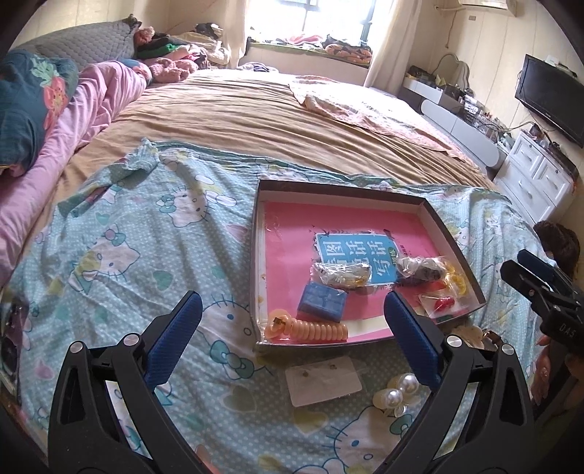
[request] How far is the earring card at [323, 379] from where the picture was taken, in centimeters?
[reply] Around 16.7 centimeters
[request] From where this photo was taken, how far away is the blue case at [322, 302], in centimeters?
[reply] Around 20.4 centimeters
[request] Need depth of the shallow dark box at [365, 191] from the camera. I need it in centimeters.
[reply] Around 34.1 centimeters
